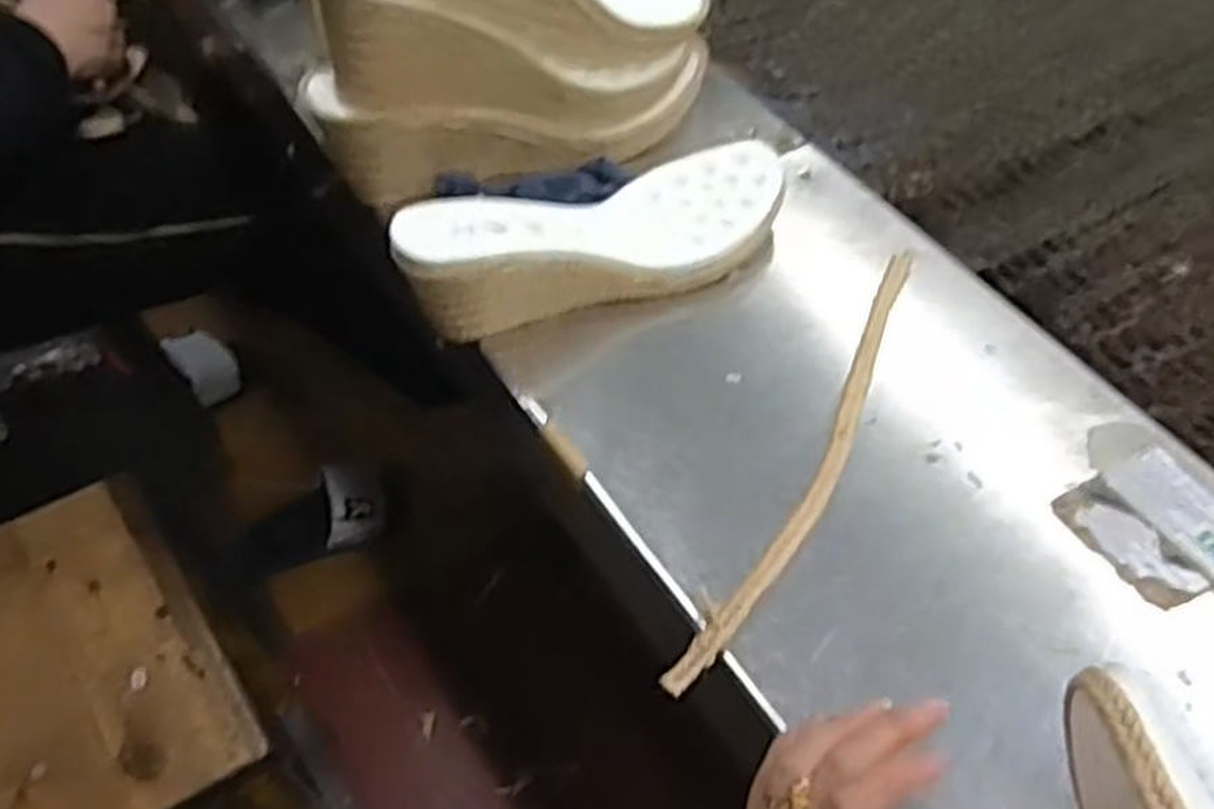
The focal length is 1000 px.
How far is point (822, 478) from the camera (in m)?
0.485
